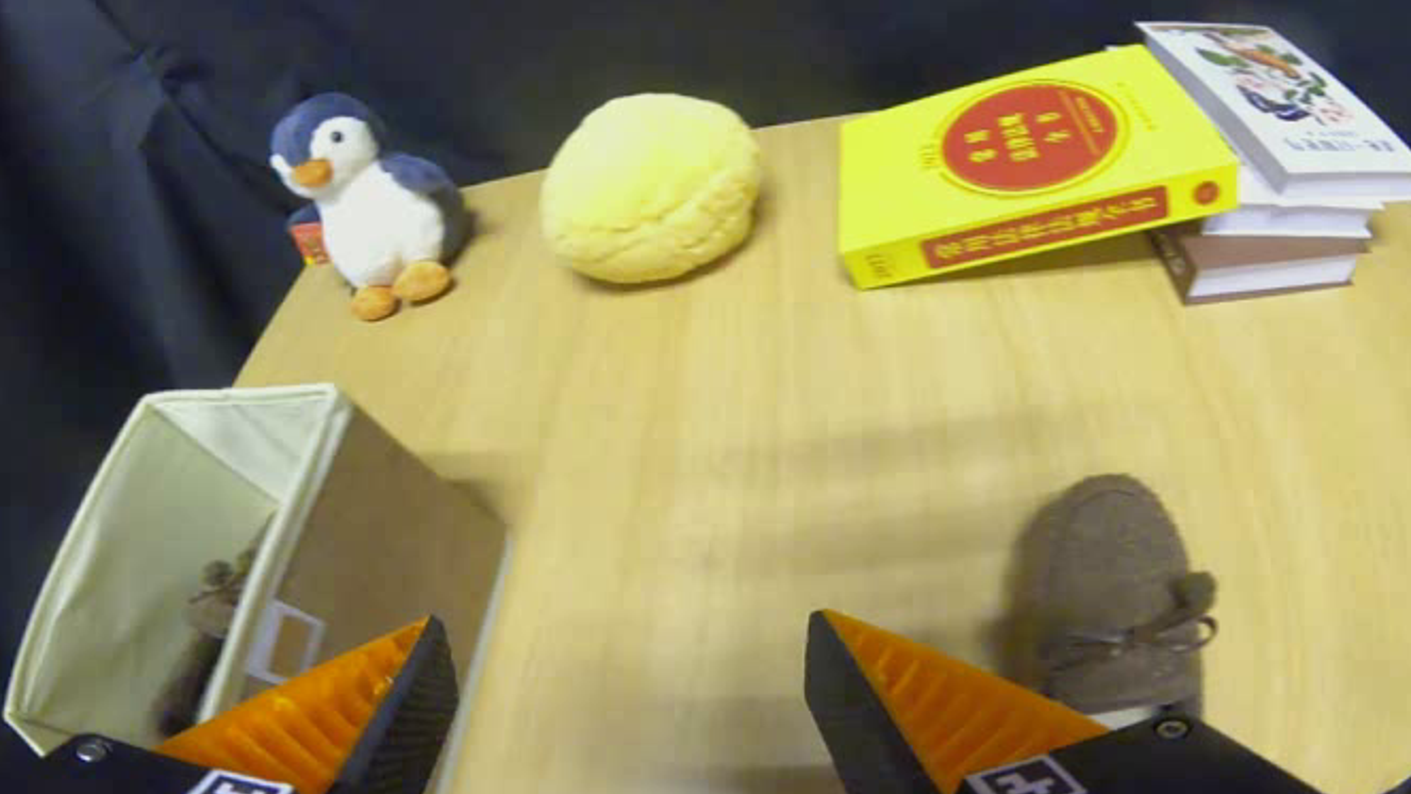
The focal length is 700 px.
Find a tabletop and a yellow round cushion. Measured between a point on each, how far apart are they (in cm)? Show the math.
Tabletop: at (735, 448), depth ≈ 40.2 cm
Yellow round cushion: at (650, 186), depth ≈ 45.4 cm
Difference in the image plane ≈ 19.7 cm
Depth difference = 45.4 − 40.2 = 5.2 cm
Total distance = √(difference in the image plane² + depth difference²) = √(19.7² + 5.2²) = 20.4 cm
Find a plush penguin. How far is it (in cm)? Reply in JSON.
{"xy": [362, 203], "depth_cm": 57.1}
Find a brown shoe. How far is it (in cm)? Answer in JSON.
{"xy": [1114, 586], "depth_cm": 21.3}
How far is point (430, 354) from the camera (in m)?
0.567
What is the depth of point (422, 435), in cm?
50.6
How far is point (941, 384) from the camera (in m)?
0.379
